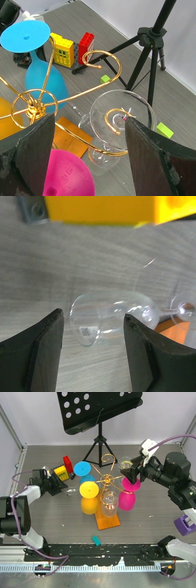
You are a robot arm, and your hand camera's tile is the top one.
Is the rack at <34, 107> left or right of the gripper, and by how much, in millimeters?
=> left: 66
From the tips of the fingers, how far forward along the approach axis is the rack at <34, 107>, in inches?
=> 1.7
